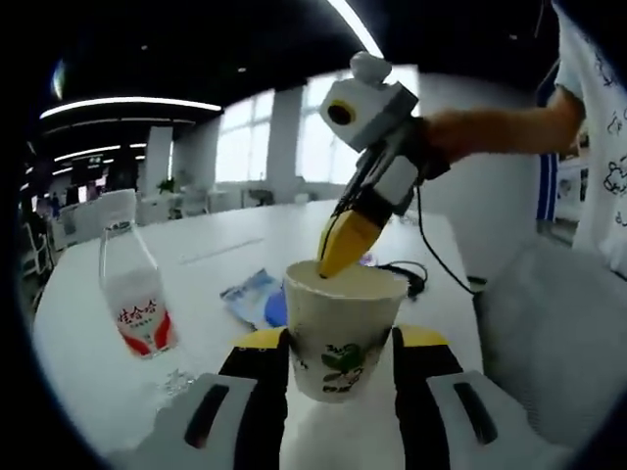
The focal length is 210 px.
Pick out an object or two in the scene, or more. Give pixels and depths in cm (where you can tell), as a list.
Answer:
- white paper cup (345, 299)
- clear plastic bottle (135, 288)
- white table (225, 249): 49.1 cm
- blue packet (257, 297): 27.9 cm
- black cable (407, 274)

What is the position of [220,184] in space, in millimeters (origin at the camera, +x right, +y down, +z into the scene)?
(-2049, -1026, 3265)

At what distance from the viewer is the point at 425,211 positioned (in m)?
2.23

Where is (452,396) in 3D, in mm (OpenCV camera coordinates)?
(38, 50, 45)

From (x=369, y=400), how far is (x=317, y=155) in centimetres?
292.4

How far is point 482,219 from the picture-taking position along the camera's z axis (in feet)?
6.34

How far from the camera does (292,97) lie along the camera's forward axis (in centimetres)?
267.5

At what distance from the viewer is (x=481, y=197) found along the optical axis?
74.45 inches

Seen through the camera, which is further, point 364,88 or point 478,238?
point 478,238

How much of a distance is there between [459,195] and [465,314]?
2.21 meters

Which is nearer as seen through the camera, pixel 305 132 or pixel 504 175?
pixel 504 175

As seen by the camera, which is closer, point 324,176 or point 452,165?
point 452,165

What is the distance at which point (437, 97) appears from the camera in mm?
1820

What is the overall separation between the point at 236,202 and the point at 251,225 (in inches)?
109.37

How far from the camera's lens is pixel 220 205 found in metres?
2.98

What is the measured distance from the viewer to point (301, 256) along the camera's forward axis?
492 mm

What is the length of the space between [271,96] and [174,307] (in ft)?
12.32

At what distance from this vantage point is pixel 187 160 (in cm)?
406.1
